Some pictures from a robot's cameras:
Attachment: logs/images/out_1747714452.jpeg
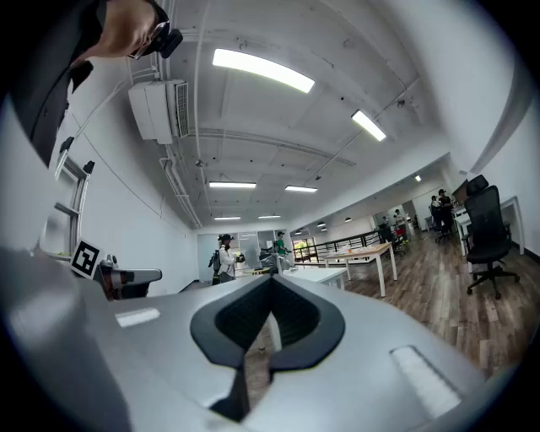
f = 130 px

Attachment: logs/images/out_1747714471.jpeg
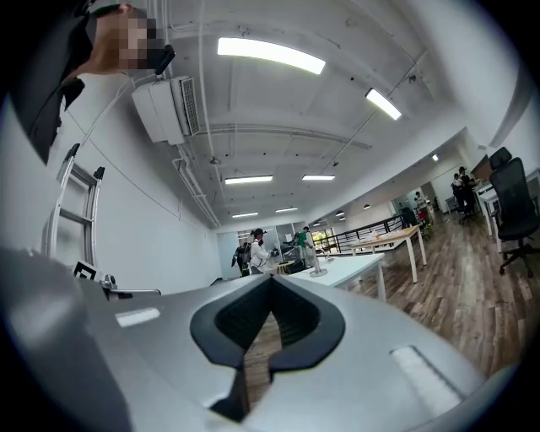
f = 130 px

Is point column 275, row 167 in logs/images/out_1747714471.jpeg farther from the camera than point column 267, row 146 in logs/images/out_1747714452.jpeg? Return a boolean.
True
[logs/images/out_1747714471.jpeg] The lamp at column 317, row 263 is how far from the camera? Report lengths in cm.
100 cm
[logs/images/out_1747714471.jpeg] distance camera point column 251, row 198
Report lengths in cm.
624 cm
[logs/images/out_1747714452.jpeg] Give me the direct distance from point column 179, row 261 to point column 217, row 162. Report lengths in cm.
350 cm
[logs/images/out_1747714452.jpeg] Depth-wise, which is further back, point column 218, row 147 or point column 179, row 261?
Point column 179, row 261
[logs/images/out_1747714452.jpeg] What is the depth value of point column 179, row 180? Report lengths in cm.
241 cm
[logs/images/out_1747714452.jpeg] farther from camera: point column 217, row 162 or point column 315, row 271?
Point column 217, row 162
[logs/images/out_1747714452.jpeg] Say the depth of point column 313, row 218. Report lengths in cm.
610 cm
